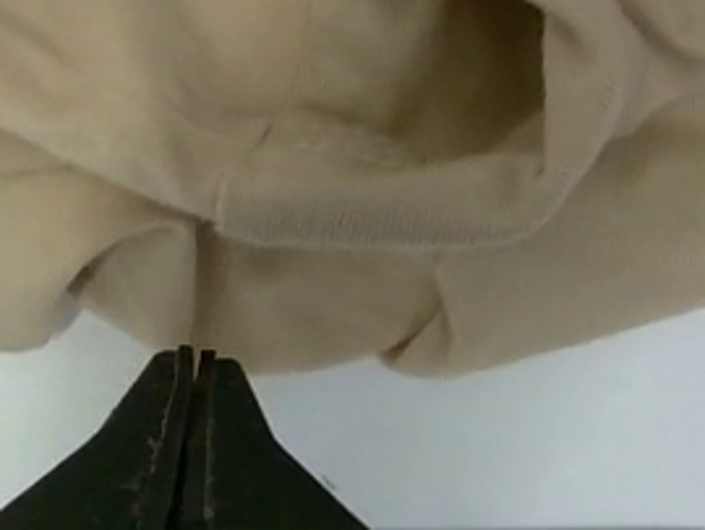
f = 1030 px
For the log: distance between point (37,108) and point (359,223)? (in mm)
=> Straight line: 47 mm.
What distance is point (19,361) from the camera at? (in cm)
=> 22.4 cm from the camera.
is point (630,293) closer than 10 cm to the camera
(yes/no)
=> no
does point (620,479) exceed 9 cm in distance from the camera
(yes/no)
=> yes
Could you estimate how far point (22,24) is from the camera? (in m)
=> 0.141 m or so.
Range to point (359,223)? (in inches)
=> Close to 4.9 in.
